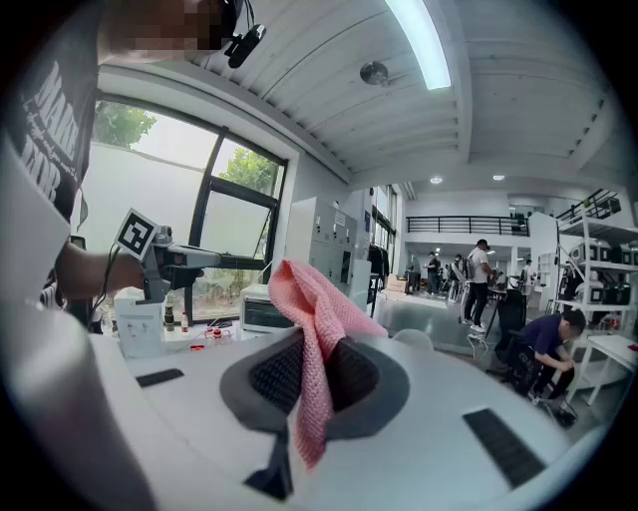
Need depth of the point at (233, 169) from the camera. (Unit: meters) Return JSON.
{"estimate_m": 1.476}

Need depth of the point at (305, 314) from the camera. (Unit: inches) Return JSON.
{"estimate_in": 4.1}

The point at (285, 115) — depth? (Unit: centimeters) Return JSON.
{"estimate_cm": 139.8}

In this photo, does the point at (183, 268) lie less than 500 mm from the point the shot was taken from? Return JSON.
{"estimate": true}

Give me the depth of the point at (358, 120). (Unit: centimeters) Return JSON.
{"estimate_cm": 139.3}

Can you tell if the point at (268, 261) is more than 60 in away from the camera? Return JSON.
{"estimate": true}

